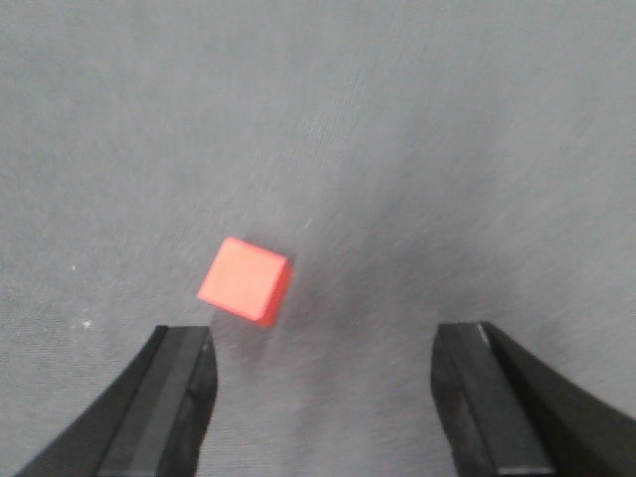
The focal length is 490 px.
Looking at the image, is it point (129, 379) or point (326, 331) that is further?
point (326, 331)

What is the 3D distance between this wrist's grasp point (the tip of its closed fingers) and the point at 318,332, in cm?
16.4

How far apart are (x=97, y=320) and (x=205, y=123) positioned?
0.463 ft

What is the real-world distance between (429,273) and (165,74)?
22.7cm

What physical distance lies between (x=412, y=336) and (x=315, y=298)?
59 millimetres

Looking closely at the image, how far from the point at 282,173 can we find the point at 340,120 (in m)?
0.05

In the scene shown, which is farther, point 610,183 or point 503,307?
point 610,183

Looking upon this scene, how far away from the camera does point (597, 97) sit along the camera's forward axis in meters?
0.32

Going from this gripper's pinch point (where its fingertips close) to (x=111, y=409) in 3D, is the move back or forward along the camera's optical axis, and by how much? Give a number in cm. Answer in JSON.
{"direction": "back", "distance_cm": 3.8}

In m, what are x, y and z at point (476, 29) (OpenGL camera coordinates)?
(0.112, 0.136, -0.349)

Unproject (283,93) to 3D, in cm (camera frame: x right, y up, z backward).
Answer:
(-2.3, 8.8, -33.8)

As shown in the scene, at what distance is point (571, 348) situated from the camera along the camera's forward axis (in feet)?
0.89

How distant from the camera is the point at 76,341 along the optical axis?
11.21 inches

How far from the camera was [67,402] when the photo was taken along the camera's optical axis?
0.895ft

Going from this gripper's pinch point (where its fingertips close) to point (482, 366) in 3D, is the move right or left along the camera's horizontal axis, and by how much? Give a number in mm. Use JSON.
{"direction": "right", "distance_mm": 35}

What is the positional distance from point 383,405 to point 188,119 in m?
0.22

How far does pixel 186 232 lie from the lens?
1.003 feet

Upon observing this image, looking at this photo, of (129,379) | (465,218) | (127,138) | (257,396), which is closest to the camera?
(129,379)

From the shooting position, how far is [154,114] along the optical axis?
13.24 inches

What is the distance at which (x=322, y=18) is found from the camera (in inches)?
14.13

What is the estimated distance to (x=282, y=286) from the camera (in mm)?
278

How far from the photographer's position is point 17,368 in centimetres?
28.1

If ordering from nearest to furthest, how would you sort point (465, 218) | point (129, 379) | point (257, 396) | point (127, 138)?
point (129, 379), point (257, 396), point (465, 218), point (127, 138)

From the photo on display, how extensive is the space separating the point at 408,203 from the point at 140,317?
174 mm

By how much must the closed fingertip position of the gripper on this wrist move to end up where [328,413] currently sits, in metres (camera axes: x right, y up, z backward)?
(0.006, -0.073, -0.145)

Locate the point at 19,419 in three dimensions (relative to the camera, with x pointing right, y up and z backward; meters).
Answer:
(-0.163, -0.108, -0.271)

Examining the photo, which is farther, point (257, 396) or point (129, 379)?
point (257, 396)
